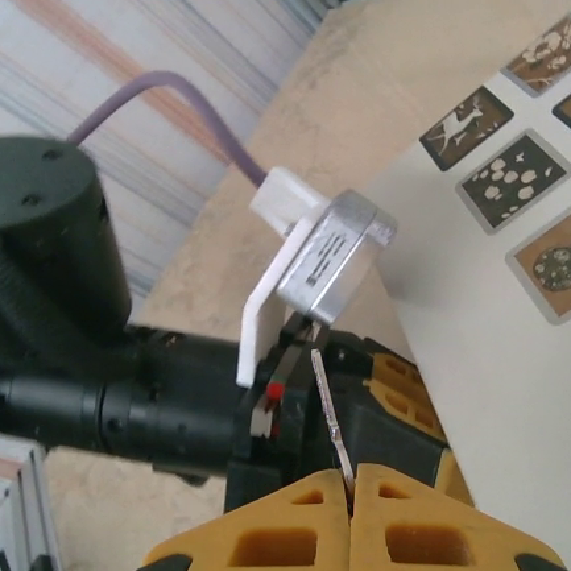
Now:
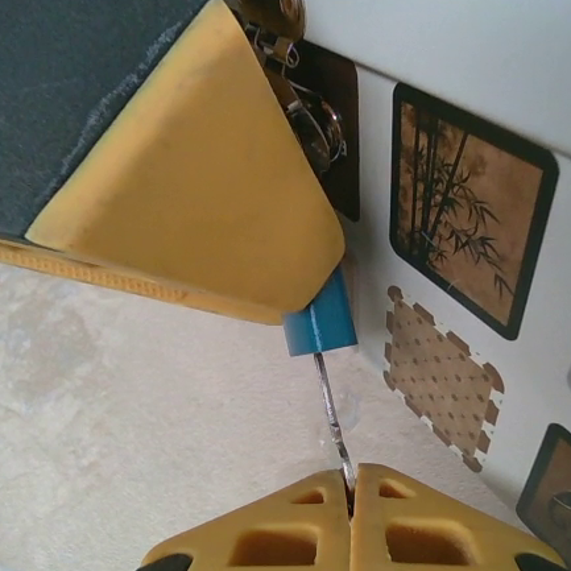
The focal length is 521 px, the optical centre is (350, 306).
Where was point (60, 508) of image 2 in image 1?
out of view
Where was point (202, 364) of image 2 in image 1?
hidden
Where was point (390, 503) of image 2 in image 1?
on the gripper
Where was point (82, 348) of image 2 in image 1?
hidden
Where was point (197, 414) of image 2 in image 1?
hidden
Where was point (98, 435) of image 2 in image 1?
out of view
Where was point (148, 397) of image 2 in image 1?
hidden
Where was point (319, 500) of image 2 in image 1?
on the gripper
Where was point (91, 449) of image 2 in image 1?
out of view
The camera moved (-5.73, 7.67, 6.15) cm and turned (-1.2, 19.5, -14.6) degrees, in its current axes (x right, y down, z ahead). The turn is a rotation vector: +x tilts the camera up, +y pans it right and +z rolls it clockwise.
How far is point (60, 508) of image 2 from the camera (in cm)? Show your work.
Match in image 1: out of view, so can't triangulate
Estimated depth: about 19.1 cm
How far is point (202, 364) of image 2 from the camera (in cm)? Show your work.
Match in image 1: hidden, so can't triangulate
Estimated depth: about 20.9 cm
